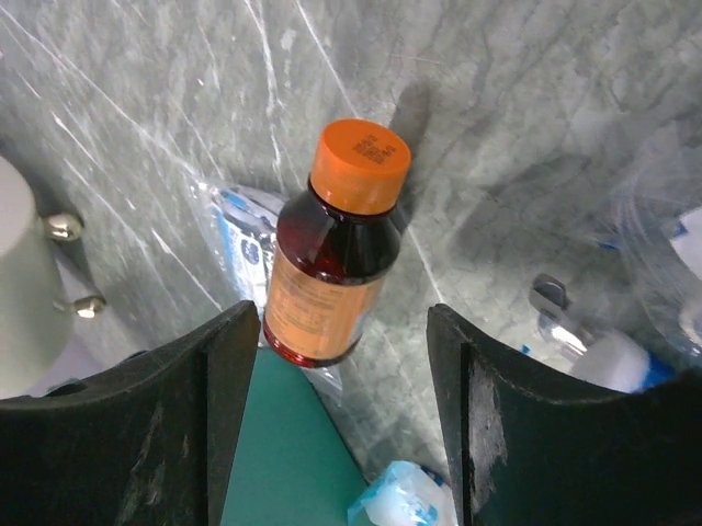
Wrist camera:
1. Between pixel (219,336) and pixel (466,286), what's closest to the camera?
Pixel (219,336)
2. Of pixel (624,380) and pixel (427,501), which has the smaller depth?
Pixel (624,380)
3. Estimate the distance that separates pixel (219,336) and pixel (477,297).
0.095 metres
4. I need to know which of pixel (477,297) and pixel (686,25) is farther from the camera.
Pixel (477,297)
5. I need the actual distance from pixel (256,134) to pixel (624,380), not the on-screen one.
0.165 metres
